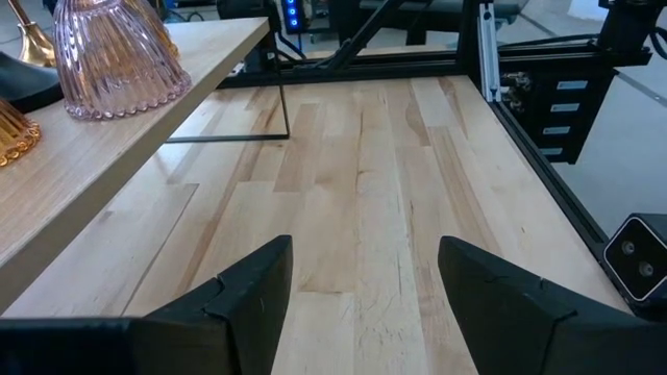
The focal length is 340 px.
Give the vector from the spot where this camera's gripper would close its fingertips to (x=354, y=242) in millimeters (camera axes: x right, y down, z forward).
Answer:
(6, 26, 184)

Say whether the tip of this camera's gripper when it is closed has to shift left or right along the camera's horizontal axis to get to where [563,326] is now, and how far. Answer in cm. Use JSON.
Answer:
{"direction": "right", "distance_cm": 2.8}

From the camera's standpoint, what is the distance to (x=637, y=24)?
1.662ft

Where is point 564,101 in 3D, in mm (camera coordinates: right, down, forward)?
(392, -154, 575)

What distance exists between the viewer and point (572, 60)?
1.770ft

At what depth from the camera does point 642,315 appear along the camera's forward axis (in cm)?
21.8

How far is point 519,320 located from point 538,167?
34.3 centimetres

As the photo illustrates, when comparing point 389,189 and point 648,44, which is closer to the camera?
point 389,189

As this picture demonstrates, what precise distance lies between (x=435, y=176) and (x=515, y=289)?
0.980 feet

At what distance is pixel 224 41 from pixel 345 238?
0.200 meters

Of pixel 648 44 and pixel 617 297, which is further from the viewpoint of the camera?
pixel 648 44

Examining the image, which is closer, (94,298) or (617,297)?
(617,297)

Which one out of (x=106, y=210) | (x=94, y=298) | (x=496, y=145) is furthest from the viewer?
(x=496, y=145)

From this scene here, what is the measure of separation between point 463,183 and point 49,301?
1.244 feet

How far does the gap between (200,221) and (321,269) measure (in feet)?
0.448

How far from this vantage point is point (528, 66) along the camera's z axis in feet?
1.810

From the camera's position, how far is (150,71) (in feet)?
0.598

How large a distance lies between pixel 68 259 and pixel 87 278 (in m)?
0.038

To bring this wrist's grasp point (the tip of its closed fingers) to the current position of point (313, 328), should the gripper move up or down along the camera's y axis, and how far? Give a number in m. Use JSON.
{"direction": "down", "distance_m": 0.076}

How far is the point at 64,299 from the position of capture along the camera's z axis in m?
0.267

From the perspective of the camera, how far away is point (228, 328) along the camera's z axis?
0.059 meters

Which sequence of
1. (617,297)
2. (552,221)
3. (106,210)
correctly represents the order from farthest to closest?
(106,210)
(552,221)
(617,297)

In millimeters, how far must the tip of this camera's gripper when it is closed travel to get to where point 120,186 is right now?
112

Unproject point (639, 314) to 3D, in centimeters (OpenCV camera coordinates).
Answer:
(19.9, 8.1, 22.0)

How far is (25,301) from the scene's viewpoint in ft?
0.877

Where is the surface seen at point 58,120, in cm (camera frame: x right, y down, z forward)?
(-15.0, -3.8, 18.0)

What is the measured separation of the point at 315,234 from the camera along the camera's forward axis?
30.4cm
